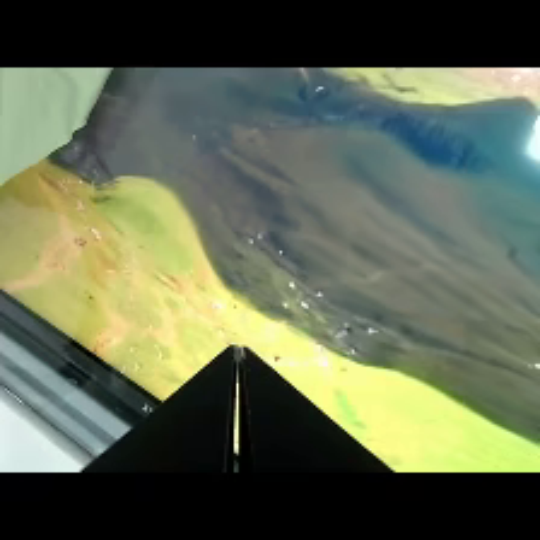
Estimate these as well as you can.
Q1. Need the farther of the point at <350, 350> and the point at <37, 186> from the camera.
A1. The point at <37, 186>

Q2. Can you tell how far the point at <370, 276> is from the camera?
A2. About 40.7 cm

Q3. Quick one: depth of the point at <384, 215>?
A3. About 40.8 cm

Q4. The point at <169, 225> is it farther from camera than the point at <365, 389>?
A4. Yes

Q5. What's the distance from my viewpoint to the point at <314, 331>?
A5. About 42.0 cm

